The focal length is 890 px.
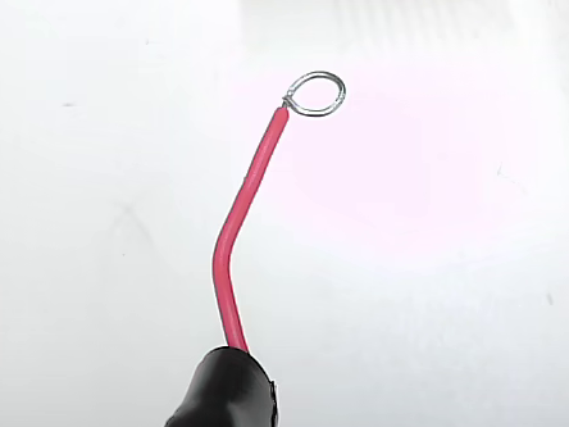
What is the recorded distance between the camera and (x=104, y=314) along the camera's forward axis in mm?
245

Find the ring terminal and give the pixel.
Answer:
(318, 95)

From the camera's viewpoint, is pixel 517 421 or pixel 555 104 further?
pixel 555 104

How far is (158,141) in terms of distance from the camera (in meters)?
0.27

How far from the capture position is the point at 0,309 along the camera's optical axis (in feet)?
0.81

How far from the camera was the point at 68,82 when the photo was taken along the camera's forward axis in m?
0.28

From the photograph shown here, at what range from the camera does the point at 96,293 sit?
0.815ft

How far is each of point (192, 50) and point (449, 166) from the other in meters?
0.09

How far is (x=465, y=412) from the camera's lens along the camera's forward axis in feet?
0.75

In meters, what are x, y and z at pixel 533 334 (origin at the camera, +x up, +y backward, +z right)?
(-0.034, -0.237, 0.069)

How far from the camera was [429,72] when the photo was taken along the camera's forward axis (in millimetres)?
273

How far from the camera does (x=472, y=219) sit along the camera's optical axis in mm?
252

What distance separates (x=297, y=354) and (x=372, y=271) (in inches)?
1.25

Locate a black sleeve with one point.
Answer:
(217,426)

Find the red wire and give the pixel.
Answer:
(236, 218)

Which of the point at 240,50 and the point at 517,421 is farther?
the point at 240,50

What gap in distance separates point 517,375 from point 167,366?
96 mm

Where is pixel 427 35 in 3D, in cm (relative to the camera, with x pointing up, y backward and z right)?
(5.8, -28.0, 4.6)
